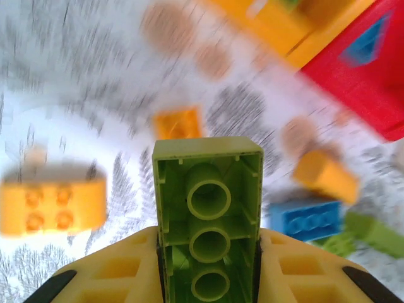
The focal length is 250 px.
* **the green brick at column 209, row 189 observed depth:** 0.084 m
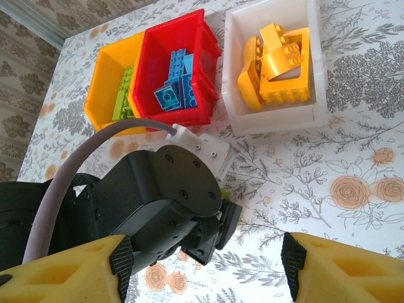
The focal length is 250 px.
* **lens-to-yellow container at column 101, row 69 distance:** 0.485 m
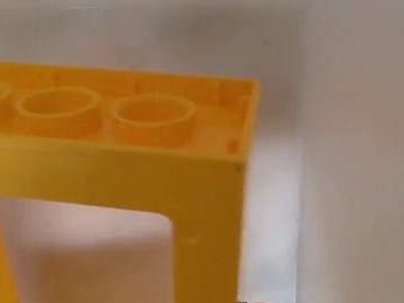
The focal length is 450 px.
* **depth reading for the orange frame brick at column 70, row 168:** 0.061 m
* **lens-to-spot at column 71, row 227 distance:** 0.133 m
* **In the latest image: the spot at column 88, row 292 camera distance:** 0.138 m
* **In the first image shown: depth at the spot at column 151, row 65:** 0.181 m
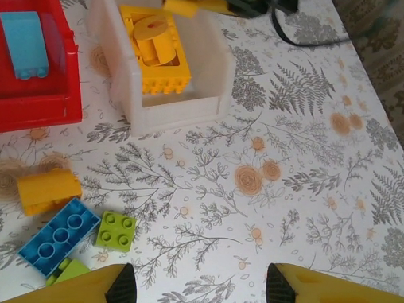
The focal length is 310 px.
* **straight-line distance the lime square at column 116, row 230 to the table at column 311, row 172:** 0.286 m
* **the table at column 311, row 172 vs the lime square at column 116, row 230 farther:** The table
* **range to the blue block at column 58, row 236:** 0.258 m
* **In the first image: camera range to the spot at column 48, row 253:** 0.168 m
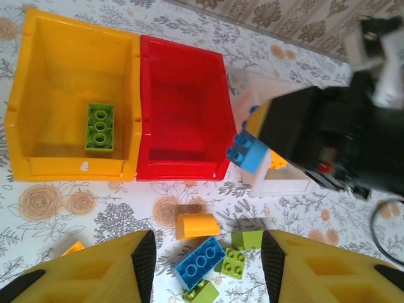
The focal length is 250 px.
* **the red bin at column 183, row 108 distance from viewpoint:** 0.390 m
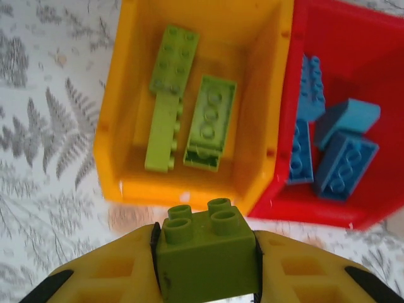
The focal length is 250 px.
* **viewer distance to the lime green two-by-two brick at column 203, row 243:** 0.077 m
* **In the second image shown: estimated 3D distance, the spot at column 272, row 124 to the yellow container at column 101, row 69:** 0.359 m
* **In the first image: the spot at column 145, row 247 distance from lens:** 0.075 m
